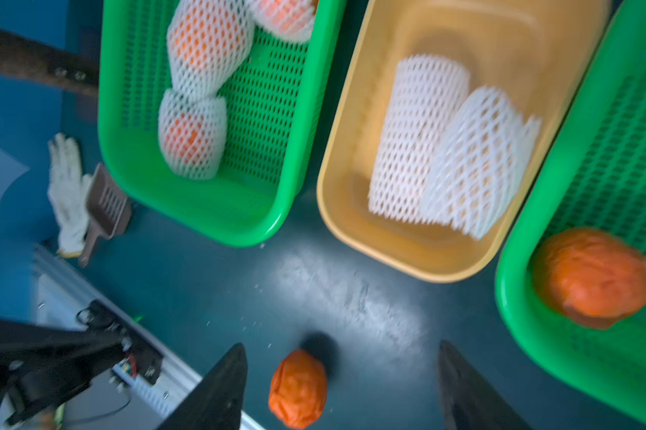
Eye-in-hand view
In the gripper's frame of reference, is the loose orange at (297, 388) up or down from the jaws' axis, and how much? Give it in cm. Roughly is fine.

down by 21

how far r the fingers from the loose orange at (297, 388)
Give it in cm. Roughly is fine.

25

